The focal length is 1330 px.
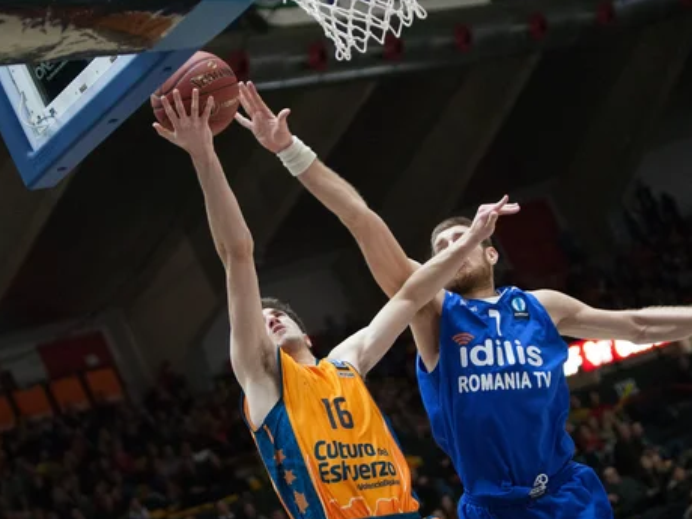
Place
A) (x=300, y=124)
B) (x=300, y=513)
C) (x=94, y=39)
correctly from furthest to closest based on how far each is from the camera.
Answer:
(x=300, y=124) → (x=300, y=513) → (x=94, y=39)

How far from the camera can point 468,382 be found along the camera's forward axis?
179 inches

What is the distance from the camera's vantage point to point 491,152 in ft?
73.8

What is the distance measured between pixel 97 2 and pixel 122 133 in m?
13.3

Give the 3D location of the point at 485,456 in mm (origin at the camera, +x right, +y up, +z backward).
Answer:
(469, -664, -4483)

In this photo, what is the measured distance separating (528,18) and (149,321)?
7.22 meters

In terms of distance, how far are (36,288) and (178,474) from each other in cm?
487

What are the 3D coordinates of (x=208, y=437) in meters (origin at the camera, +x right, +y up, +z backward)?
(-1.67, -2.15, -16.04)

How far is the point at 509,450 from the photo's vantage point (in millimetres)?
4453

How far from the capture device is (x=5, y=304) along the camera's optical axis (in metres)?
18.2

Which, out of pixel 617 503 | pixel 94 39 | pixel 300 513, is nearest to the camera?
pixel 94 39

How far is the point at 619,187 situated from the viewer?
928 inches

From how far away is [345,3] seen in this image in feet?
36.6

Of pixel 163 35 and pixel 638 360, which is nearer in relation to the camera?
pixel 163 35

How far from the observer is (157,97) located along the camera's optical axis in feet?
13.8

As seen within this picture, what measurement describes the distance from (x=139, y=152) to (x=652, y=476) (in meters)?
7.57

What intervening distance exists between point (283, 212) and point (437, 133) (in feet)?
11.0

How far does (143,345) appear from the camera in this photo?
20088 millimetres

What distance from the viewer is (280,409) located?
428cm

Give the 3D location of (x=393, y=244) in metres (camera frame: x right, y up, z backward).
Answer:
(0.17, 0.05, -4.76)

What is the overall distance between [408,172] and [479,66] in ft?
7.09

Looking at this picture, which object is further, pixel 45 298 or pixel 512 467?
pixel 45 298

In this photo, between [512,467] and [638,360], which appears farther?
[638,360]
